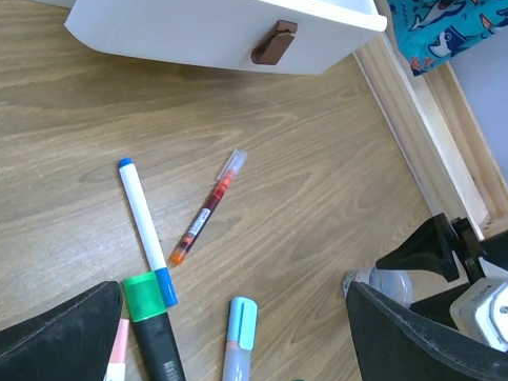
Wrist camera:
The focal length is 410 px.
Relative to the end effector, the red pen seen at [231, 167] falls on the left.
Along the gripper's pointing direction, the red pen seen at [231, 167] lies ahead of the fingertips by 23.0 centimeters.
